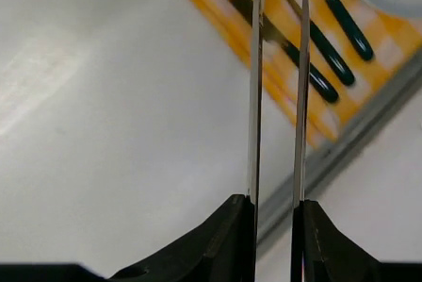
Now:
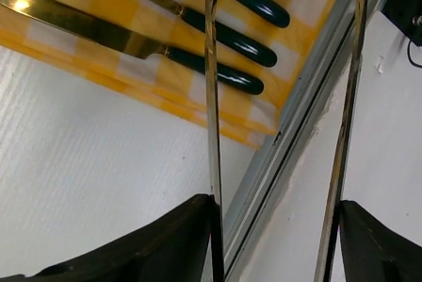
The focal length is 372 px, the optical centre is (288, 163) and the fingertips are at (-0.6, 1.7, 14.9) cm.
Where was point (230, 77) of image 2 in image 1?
[317, 80]
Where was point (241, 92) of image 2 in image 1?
[321, 96]
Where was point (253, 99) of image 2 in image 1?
[327, 106]
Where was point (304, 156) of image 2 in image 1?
[346, 172]
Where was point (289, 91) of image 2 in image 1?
[354, 112]
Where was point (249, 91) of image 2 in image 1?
[326, 98]
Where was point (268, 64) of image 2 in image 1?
[347, 84]
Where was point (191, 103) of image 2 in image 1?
[285, 88]
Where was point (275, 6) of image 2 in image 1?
[367, 43]
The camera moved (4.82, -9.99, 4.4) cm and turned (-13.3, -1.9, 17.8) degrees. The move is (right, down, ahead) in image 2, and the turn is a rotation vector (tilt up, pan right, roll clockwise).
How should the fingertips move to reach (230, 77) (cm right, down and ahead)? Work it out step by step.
Same point in image 1: (317, 80)
Lens distortion: small
With the camera's turn undone = (317, 80) rotated by (13.3, 1.9, -17.8) degrees = (289, -24)
Shift in y = -24 - 77 = -101 px
Pixels from centre = -24 - 163 = -187 px
Depth = (focal length * move down - pixels from centre * move ahead) / shift = (372 * (-9.99) - (-187) * 4.4) / (-101) = (-3716.28 - (-822.8)) / (-101) = -2893.48 / (-101) = 28.6 cm
Right of the camera = (x - centre x) * depth / focal length = (230 - 288) * 28.6 / 372 = -4.5 cm
Down from the camera = (y - centre y) * depth / focal length = (77 - 163) * 28.6 / 372 = -6.6 cm
Offset = (right, down, depth) - fingertips = (-4.5, -6.6, 28.6) - (-0.6, 1.7, 14.9) = (-3.9, -8.3, 13.7) cm
Between the fingers? no
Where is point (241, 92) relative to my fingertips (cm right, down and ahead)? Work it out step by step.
Same point in image 1: (321, 96)
Lens distortion: small
With the camera's turn undone = (321, 96) rotated by (13.3, 1.9, -17.8) degrees = (298, -7)
Shift in y = -7 - 92 = -99 px
Pixels from centre = -7 - 163 = -170 px
Depth = (focal length * move down - pixels from centre * move ahead) / shift = (372 * (-9.99) - (-170) * 4.4) / (-99) = (-3716.28 - (-748)) / (-99) = -2968.28 / (-99) = 30.0 cm
Right of the camera = (x - centre x) * depth / focal length = (241 - 288) * 30.0 / 372 = -3.8 cm
Down from the camera = (y - centre y) * depth / focal length = (92 - 163) * 30.0 / 372 = -5.7 cm
Offset = (right, down, depth) - fingertips = (-3.8, -5.7, 30.0) - (-0.6, 1.7, 14.9) = (-3.2, -7.4, 15.1) cm
Between the fingers? no
